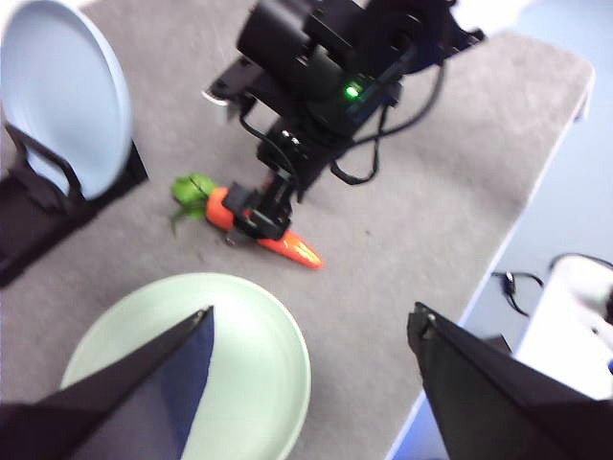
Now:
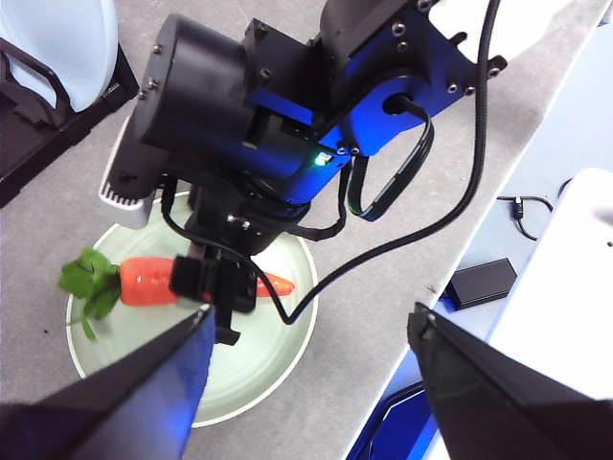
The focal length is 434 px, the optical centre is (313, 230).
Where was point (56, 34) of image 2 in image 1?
[72, 128]
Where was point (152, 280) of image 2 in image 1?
hidden
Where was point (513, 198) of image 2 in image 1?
[505, 274]
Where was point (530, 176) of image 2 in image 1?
[519, 253]
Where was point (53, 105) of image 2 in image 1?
[63, 191]
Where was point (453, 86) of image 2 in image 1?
moved
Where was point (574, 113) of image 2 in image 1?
[558, 192]
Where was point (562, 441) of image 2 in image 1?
on the gripper
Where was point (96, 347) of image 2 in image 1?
hidden
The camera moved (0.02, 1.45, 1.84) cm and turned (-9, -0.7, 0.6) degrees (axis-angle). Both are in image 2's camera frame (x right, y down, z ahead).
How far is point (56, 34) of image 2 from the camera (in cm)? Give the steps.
Same point in image 1: (72, 128)
Lens distortion: small
With the camera's turn undone = (72, 128) rotated by (9, 0.7, -0.6) degrees = (65, 56)
Disparity in y = 56 - 34 = 22 px
Pixels from centre = 56 - 230 = -174 px
Depth = (focal length × move down - pixels from centre × move ahead) / disparity = (434 × 1.45 - (-174) × 1.84) / 22 = (629.3 - (-320.16)) / 22 = 949.46 / 22 = 43.2 cm
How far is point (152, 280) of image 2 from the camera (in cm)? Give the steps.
Same point in image 1: hidden, so can't triangulate
Depth by eye ≈ 34.0 cm
